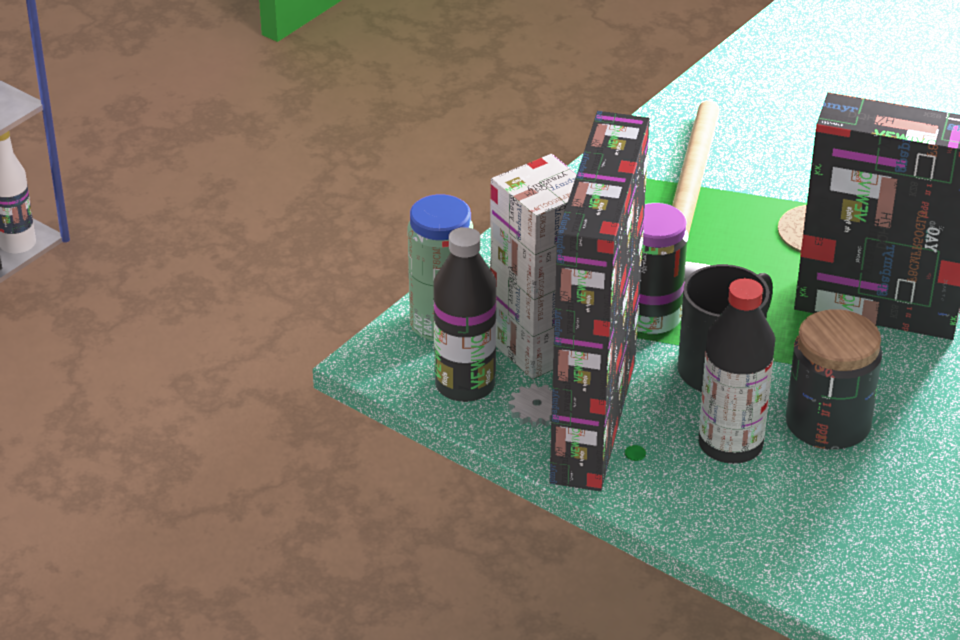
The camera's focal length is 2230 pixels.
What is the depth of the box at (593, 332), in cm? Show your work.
Physical size: about 35.3 cm
Edge pixels: (584, 488), (607, 112)
Size in the image = sqrt((607 - 584)^2 + (488 - 112)^2) = 377 px
Distance = focal length * physical size / size in the image = 2230 * 35.3 / 377 = 208.8 cm
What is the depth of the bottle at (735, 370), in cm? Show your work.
Physical size: about 6.3 cm
Edge pixels: (704, 368), (771, 374)
Size in the image = sqrt((771 - 704)^2 + (374 - 368)^2) = 67 px
Distance = focal length * physical size / size in the image = 2230 * 6.3 / 67 = 209.7 cm
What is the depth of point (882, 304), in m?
2.27
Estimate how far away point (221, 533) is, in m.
3.19
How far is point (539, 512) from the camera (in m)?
3.22
